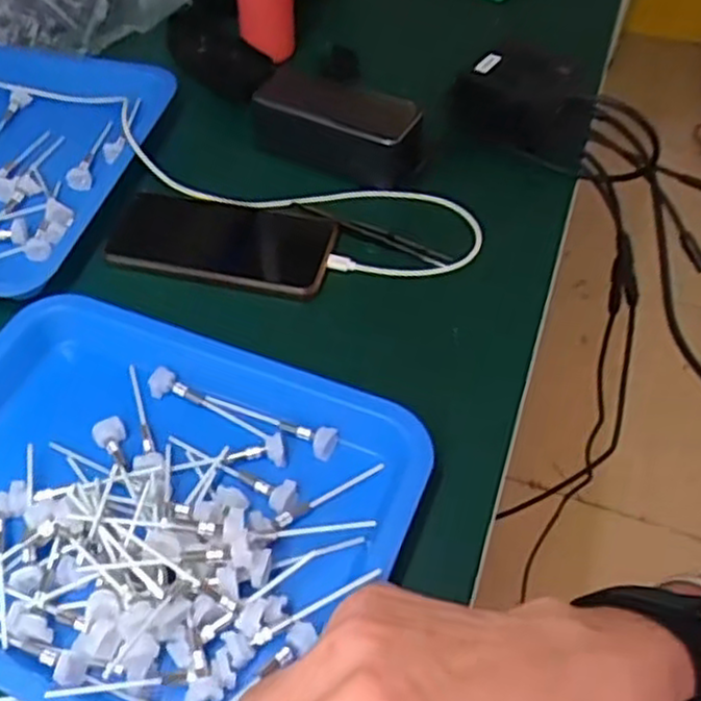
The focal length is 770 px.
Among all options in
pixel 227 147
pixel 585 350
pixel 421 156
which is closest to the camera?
pixel 421 156

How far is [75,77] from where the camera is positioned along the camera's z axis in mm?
689

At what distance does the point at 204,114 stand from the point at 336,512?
0.424 meters

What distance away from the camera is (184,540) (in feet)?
1.258

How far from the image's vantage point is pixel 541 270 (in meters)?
0.587

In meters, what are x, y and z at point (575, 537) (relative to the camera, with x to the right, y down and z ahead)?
(0.357, 0.301, 1.269)

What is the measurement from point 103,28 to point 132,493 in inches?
19.86

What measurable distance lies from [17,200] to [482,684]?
51.4 cm

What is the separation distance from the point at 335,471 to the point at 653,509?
113.8 cm

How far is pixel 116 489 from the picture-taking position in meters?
0.433

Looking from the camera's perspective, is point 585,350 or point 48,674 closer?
point 48,674

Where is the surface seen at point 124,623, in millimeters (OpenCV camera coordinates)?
(-107, 129, 355)

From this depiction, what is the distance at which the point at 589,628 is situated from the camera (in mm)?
282

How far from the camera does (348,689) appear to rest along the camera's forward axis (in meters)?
0.229

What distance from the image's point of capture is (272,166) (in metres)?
0.656

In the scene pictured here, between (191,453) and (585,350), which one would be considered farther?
(585,350)

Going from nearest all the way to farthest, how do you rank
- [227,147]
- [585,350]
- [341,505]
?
[341,505], [227,147], [585,350]

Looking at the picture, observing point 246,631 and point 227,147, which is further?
point 227,147

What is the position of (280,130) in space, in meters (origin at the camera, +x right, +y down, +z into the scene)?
(-0.057, -0.178, 0.627)

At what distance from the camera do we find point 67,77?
0.690 meters

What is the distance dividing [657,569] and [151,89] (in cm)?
103.2

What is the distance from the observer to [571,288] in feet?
5.645

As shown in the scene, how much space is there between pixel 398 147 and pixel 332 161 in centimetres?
5.8
